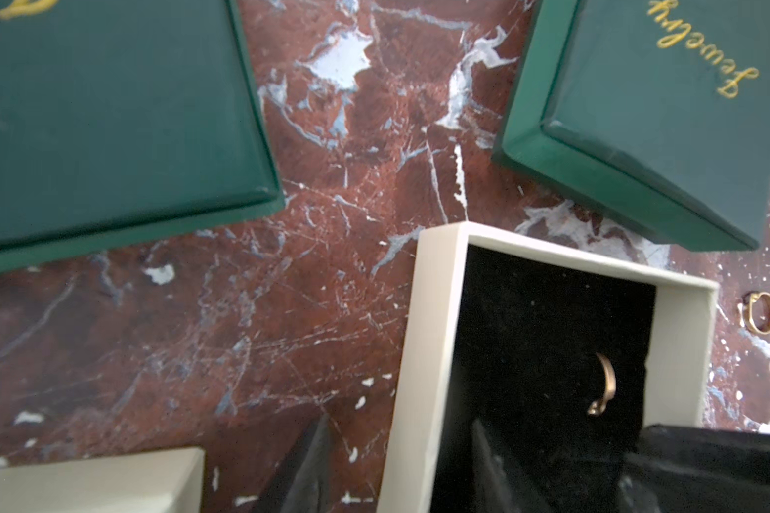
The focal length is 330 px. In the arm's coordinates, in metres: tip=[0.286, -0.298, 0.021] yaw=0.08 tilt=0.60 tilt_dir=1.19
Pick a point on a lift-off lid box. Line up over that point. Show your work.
Lift-off lid box: at (436, 344)
Going straight down, the gripper lands at: (403, 437)
Gap right in the image ≈ 0.002 m
Gap up in the image ≈ 0.028 m
Image right, in the arm's axes = (cos(yaw), sin(yaw)) = (cos(0.08), sin(0.08)) = (0.997, 0.080)
Image up, in the arm's axes = (-sin(yaw), cos(yaw)) = (-0.080, 0.997)
Move = gap right × image right + gap up × image up = 0.002 × (0.997, 0.080) + 0.028 × (-0.080, 0.997) = (0.000, 0.028) m
Goal = tip + move = (0.286, -0.298) + (0.000, 0.028) = (0.286, -0.270) m
Length of the move = √(0.000² + 0.028²) = 0.028 m
Already lined up (within 0.02 m)? 0.028 ≥ 0.02, so no
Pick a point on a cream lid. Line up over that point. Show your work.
Cream lid: at (60, 498)
Going straight down, the gripper lands at: (403, 437)
Gap right in the image ≈ -0.078 m
Gap up in the image ≈ -0.002 m
Image right, in the arm's axes = (cos(yaw), sin(yaw)) = (cos(0.08), sin(0.08)) = (0.997, 0.080)
Image up, in the arm's axes = (-sin(yaw), cos(yaw)) = (-0.080, 0.997)
Move = gap right × image right + gap up × image up = -0.078 × (0.997, 0.080) + (-0.002) × (-0.080, 0.997) = (-0.078, -0.008) m
Goal = tip + move = (0.286, -0.298) + (-0.078, -0.008) = (0.208, -0.306) m
Length of the move = √((-0.078)² + (-0.008)²) = 0.078 m
Already lined up (within 0.02 m)? 0.078 ≥ 0.02, so no
